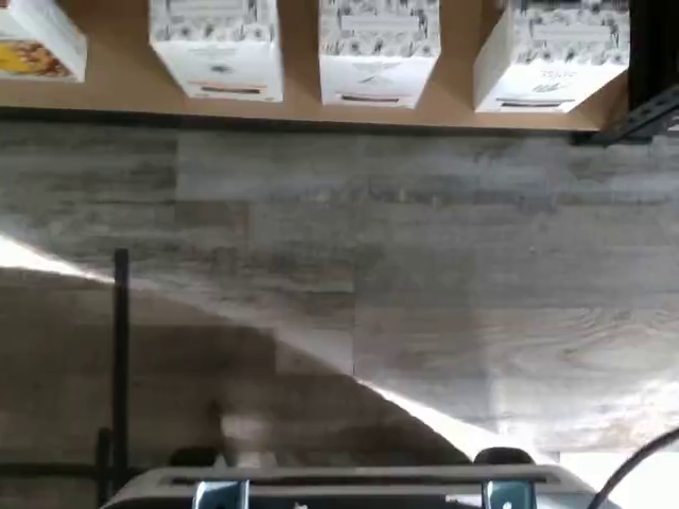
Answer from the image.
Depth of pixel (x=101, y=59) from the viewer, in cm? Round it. 81
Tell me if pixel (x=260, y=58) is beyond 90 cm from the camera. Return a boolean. false
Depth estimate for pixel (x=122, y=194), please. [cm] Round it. 88
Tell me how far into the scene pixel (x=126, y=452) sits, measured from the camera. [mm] 860
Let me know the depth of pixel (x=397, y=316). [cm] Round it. 88
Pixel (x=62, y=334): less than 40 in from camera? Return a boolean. true
